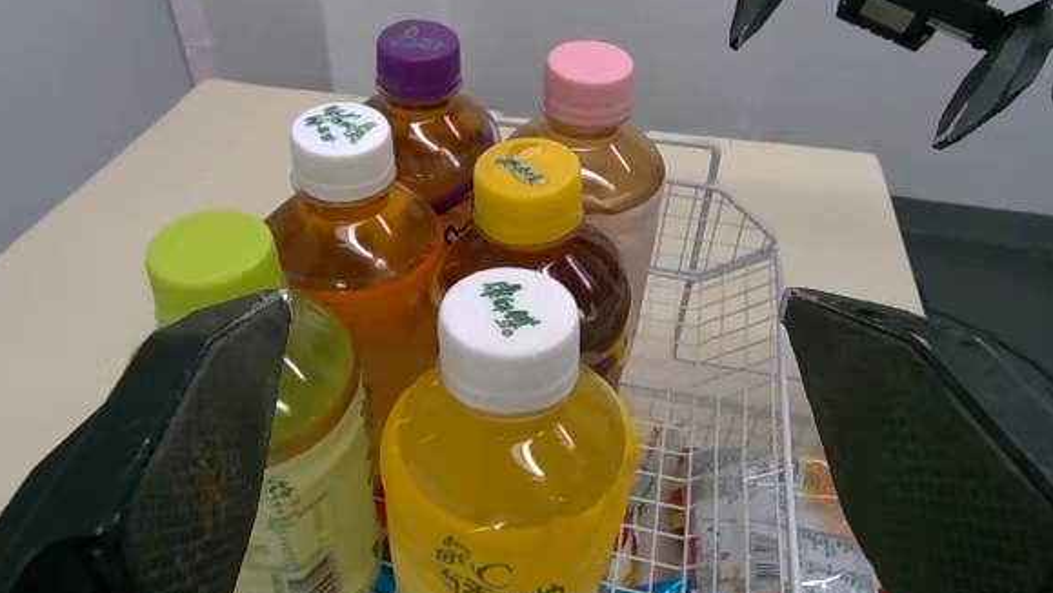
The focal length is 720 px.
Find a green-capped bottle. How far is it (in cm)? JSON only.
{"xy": [311, 559], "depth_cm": 21.7}
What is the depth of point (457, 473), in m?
0.16
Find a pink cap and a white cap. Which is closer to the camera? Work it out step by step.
Pink cap: at (590, 77), depth ≈ 22.6 cm
White cap: at (508, 322), depth ≈ 15.1 cm
Comparison: 15.1 < 22.6
Closer to the camera: white cap
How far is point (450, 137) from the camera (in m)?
0.26
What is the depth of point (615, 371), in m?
0.24
